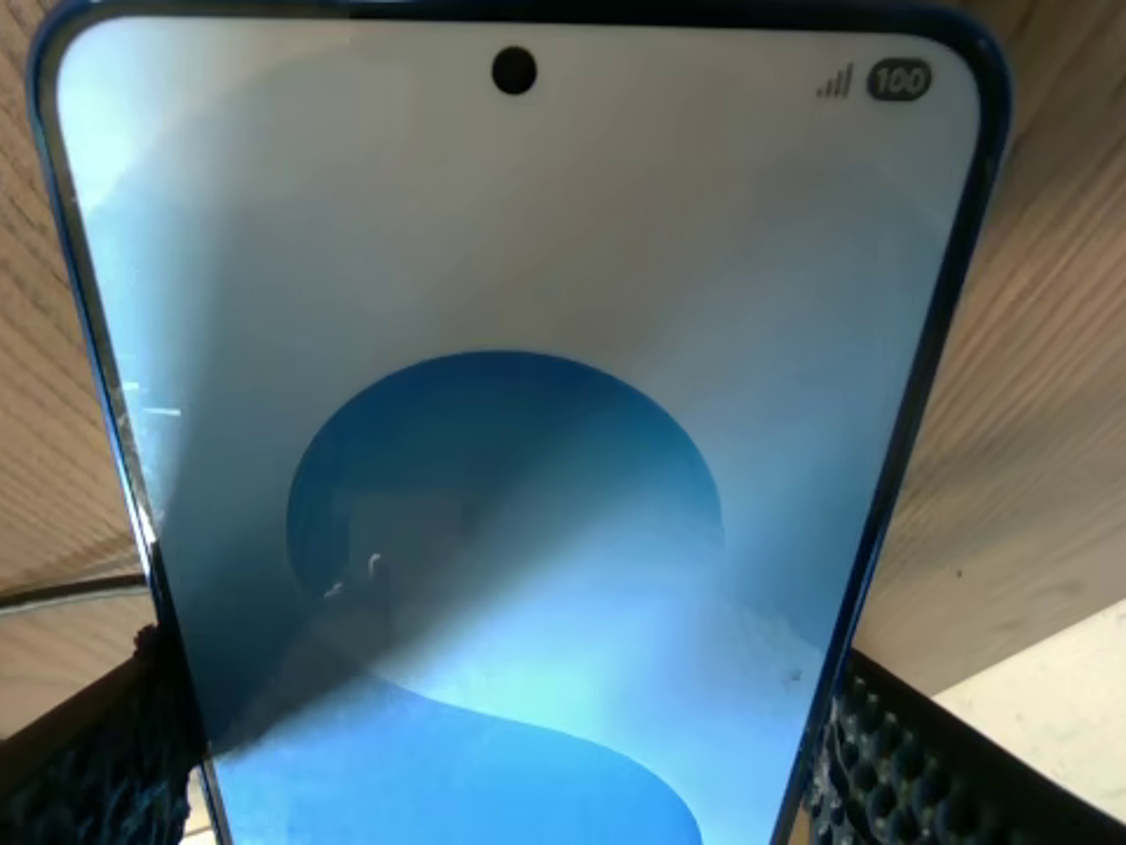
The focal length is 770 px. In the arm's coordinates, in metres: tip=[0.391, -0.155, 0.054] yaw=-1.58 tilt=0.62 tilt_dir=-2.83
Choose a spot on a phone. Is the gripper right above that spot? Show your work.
Phone: at (517, 259)
Spot straight below the gripper: (498, 693)
Error right in the picture ≈ 0.008 m
Error up in the picture ≈ 0.051 m
Picture right, in the arm's axes = (cos(yaw), sin(yaw)) = (cos(-1.58), sin(-1.58)) = (-0.009, -1.000)
Picture up, in the arm's axes = (-sin(yaw), cos(yaw)) = (1.000, -0.009)
Move = error right · picture right + error up · picture up = 0.008 · (-0.009, -1.000) + 0.051 · (1.000, -0.009) = (0.051, -0.008) m
Goal = tip + move = (0.391, -0.155) + (0.051, -0.008) = (0.442, -0.163) m
Distance to move = √(0.051² + (-0.008)²) = 0.052 m
Lined up (within 0.02 m)? 0.052 ≥ 0.02, so no
